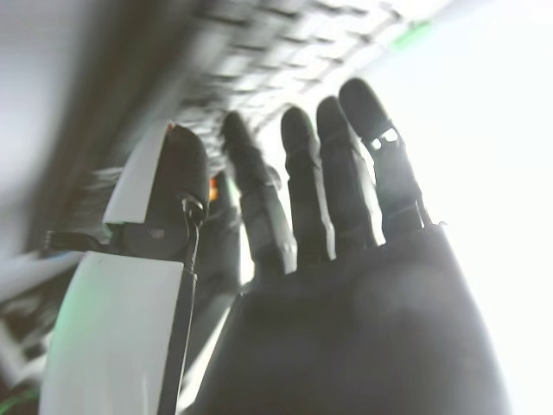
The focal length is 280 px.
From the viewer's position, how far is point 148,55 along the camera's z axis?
105 millimetres

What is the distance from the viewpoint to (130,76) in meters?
0.112
